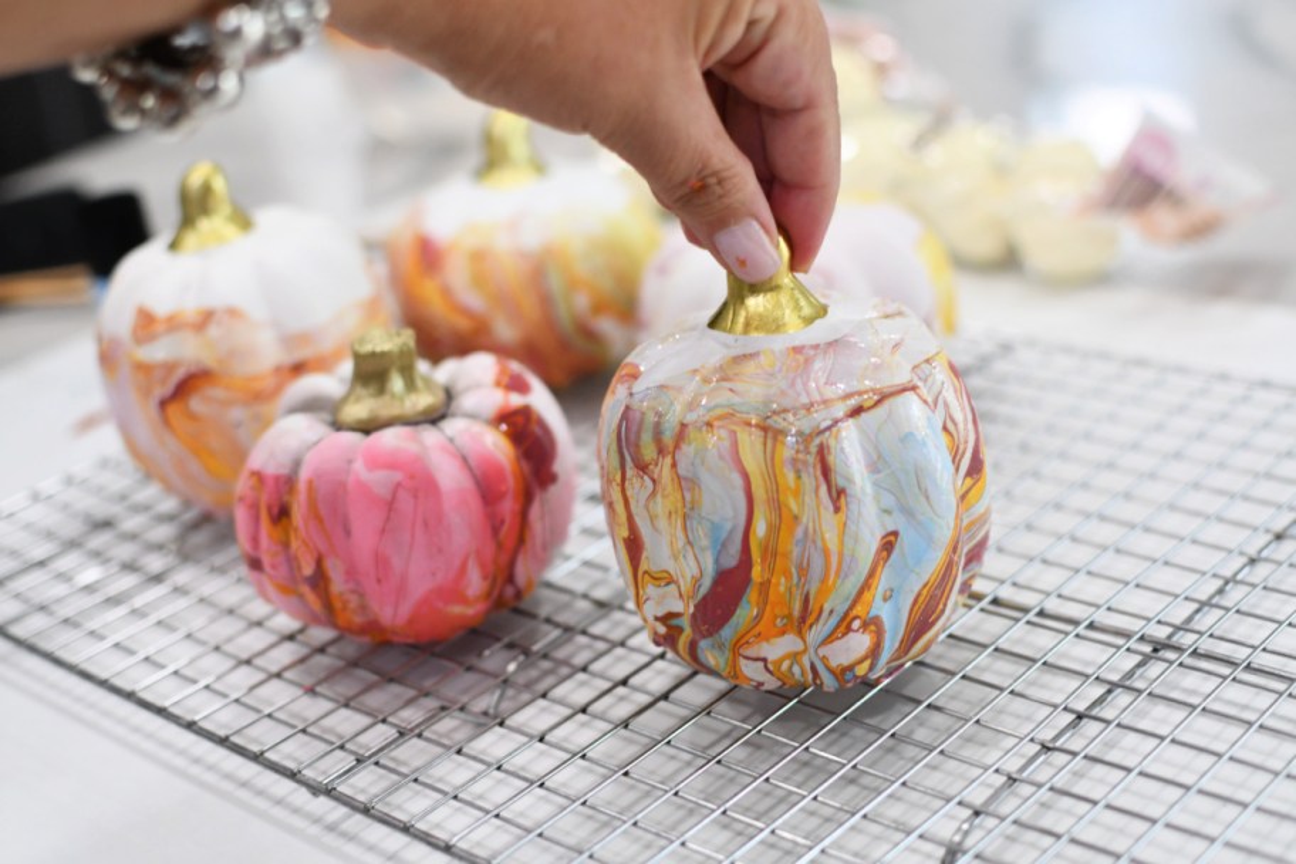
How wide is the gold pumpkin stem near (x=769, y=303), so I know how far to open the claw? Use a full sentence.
The real-world width of the gold pumpkin stem near (x=769, y=303) is close to 2.2 cm.
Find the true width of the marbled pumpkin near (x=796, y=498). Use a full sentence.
The real width of the marbled pumpkin near (x=796, y=498) is roughly 7.9 cm.
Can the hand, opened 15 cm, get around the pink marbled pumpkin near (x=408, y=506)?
yes
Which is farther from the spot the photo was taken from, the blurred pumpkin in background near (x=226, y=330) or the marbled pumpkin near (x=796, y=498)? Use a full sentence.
Depth comparison of the blurred pumpkin in background near (x=226, y=330) and the marbled pumpkin near (x=796, y=498): the farther is the blurred pumpkin in background.
